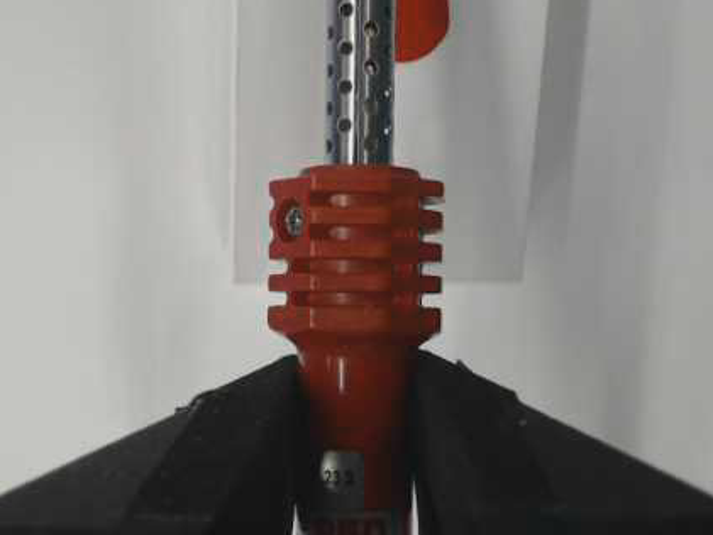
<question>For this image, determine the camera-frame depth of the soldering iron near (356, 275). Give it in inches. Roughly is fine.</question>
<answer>6 inches.</answer>
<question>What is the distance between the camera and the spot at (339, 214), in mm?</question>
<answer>145 millimetres.</answer>
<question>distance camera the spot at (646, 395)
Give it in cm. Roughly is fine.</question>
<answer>24 centimetres.</answer>
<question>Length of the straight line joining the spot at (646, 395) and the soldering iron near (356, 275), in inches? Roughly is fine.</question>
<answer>5 inches.</answer>
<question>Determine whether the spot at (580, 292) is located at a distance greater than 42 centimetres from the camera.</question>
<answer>No.</answer>
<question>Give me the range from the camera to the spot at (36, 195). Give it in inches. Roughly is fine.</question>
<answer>8 inches.</answer>
